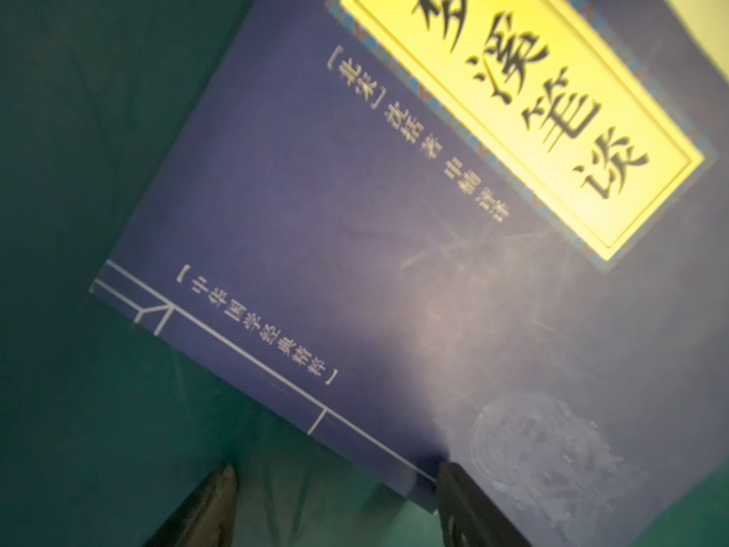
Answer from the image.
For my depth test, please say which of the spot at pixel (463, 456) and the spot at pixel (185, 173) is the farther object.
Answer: the spot at pixel (463, 456)
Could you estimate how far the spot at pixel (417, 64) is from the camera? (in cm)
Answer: 7.7 centimeters
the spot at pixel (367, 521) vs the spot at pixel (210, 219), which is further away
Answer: the spot at pixel (367, 521)
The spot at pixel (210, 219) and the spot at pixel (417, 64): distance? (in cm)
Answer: 6.4 centimeters
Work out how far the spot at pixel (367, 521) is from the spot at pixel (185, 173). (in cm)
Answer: 11.6 centimeters
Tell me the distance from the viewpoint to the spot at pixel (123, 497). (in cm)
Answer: 8.6 centimeters
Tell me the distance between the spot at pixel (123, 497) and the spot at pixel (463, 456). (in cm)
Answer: 10.7 centimeters
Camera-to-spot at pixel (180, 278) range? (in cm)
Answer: 7.9 centimeters
